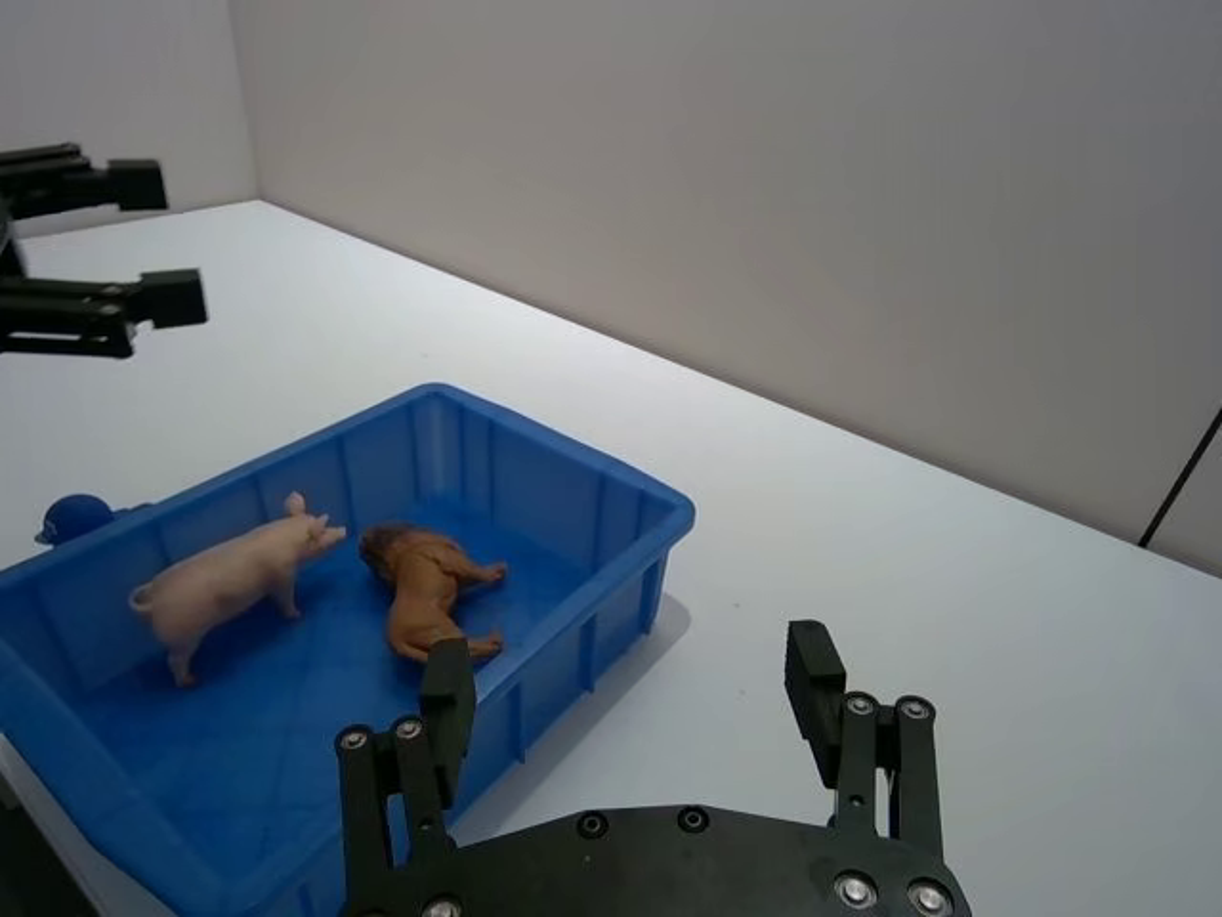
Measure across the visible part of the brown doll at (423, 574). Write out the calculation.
Actual size: about 5.9 cm
Edges: (389, 644), (444, 535)
Size in pixels = sqrt((444 - 389)^2 + (644 - 535)^2) = 122 px
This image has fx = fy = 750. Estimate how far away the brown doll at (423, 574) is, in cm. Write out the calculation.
Depth = focal length * actual size / size in pixels = 750 * 5.9 / 122 = 36.3 cm
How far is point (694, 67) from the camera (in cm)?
53.0
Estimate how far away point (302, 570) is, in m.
0.388
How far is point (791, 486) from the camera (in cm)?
50.1
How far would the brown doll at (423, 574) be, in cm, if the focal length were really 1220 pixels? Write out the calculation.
Depth = focal length * actual size / size in pixels = 1220 * 5.9 / 122 = 59.0 cm
